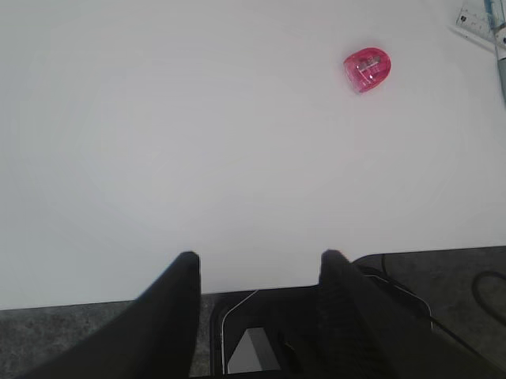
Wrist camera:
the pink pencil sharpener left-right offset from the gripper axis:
104 millimeters right.
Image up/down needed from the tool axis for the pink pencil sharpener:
Up.
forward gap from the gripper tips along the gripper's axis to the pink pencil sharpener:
281 millimeters.
